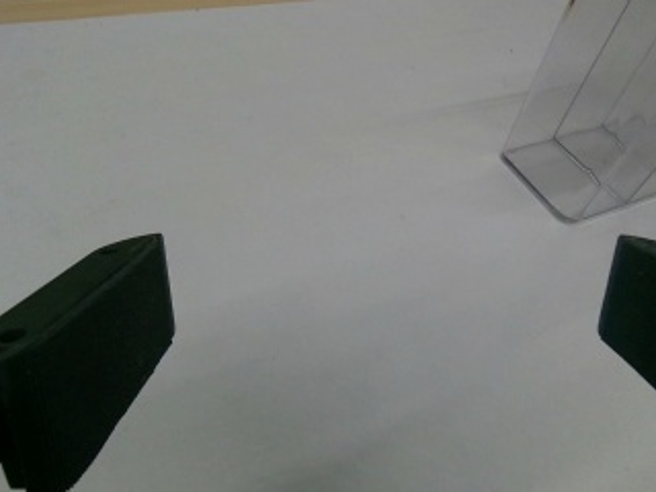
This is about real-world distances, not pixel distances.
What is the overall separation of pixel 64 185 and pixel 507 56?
0.986ft

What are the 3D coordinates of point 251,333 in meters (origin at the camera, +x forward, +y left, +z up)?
(0.173, 0.029, -0.033)

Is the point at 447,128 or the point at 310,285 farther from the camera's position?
the point at 447,128

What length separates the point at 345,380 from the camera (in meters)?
0.16

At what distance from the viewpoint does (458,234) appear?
0.21 meters

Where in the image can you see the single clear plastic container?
(640, 103)

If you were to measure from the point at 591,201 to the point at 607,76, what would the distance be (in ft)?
0.20

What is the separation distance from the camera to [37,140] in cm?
23.0

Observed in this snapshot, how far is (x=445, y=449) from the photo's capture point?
0.15 metres

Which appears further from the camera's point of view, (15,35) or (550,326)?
(15,35)

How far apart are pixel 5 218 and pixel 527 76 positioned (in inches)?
12.59

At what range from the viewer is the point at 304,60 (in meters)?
0.30

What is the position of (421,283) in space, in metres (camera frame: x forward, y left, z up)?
(0.193, -0.041, -0.017)

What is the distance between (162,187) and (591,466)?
21.1 centimetres

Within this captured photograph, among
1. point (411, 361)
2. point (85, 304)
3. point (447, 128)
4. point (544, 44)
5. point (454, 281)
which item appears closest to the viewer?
point (85, 304)

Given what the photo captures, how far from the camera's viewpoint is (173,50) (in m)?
0.29

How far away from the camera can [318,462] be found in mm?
146

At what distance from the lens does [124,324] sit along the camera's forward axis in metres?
0.07
